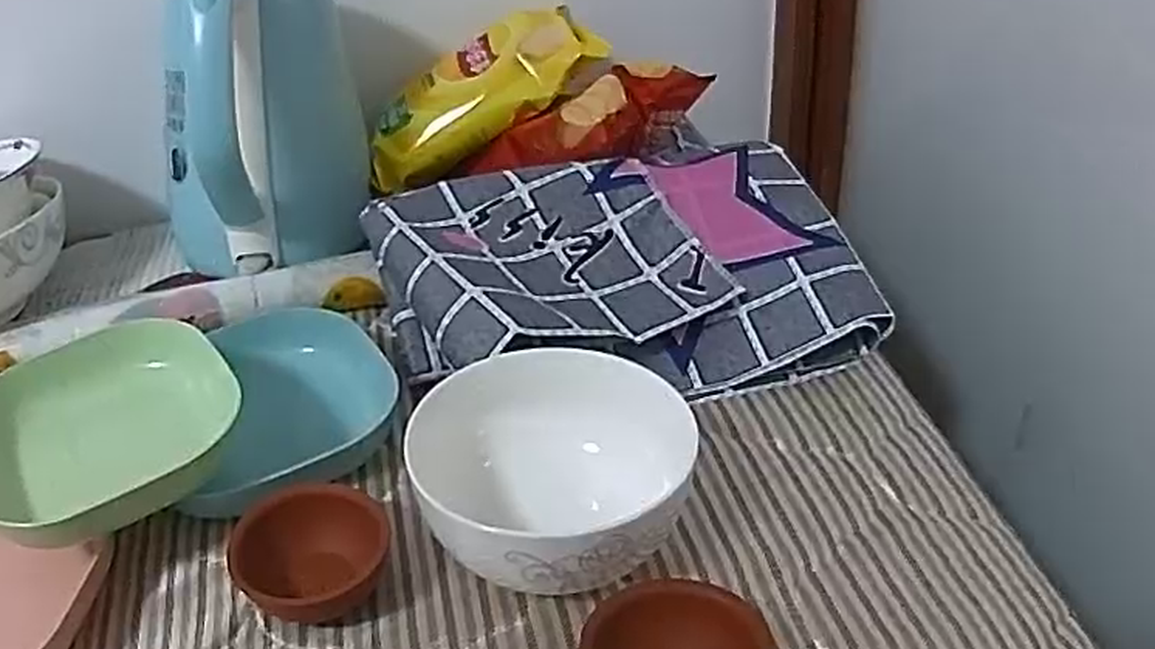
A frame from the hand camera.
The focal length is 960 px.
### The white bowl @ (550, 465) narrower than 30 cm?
Yes.

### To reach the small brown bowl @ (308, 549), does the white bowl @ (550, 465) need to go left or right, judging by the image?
left

